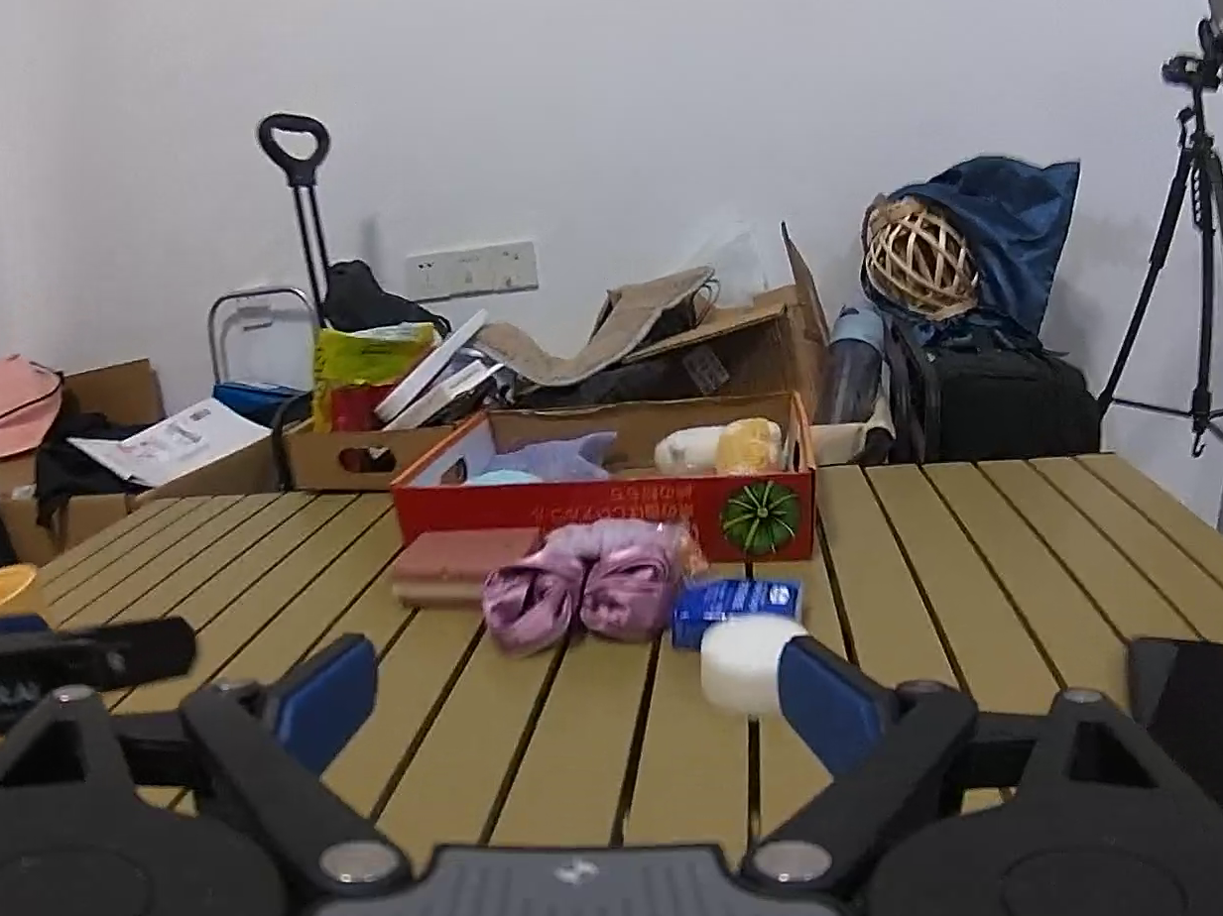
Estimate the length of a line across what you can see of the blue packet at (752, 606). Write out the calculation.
Physical size ≈ 7.9 cm
Edges: (670, 620), (800, 598)
Size in the image = sqrt((800 - 670)^2 + (620 - 598)^2) = 132 px
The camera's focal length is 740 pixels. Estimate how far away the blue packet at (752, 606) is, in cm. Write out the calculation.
Depth = focal length * physical size / size in the image = 740 * 7.9 / 132 = 44.3 cm
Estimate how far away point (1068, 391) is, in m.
0.79
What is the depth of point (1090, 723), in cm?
7.3
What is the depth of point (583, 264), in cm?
128.2
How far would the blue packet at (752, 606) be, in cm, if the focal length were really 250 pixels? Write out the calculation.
Depth = focal length * physical size / size in the image = 250 * 7.9 / 132 = 15.0 cm
